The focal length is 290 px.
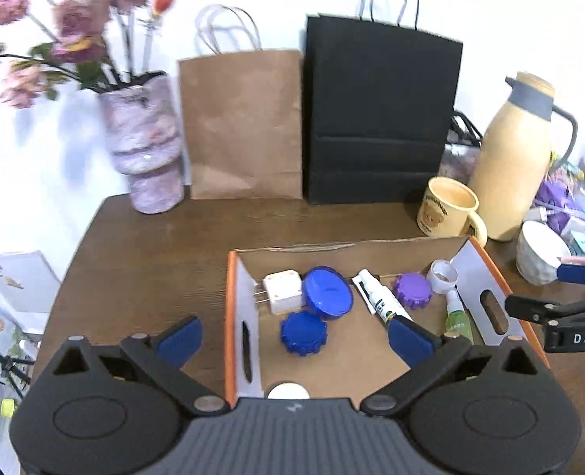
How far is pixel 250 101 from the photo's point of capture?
435 millimetres

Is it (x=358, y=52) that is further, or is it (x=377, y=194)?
(x=377, y=194)

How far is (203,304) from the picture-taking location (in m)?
0.357

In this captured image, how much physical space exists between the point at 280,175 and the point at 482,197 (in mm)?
371

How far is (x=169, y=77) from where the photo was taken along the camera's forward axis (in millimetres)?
431

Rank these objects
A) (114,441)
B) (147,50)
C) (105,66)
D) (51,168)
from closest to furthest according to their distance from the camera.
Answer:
(114,441), (105,66), (147,50), (51,168)

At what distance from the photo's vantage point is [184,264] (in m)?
0.408

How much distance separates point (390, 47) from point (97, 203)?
0.677 m

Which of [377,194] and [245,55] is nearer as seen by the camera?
[245,55]

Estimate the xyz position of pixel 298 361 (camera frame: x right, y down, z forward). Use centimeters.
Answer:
(0.7, 13.6, 30.2)

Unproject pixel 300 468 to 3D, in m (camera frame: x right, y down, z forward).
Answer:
(0.001, 0.040, 0.039)

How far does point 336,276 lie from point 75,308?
1.242 ft

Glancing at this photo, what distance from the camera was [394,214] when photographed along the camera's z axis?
510mm

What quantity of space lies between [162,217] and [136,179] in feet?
0.276

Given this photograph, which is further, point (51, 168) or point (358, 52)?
point (51, 168)

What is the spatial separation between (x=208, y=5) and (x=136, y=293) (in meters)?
0.472

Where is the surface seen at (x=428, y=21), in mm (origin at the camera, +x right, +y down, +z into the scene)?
(256, -416, 399)

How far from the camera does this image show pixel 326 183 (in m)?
0.500

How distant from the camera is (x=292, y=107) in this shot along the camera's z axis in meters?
0.443

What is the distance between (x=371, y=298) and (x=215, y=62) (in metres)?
0.424

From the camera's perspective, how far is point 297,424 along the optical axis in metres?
0.052

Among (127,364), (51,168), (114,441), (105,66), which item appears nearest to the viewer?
(114,441)

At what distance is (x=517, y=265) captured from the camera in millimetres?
399
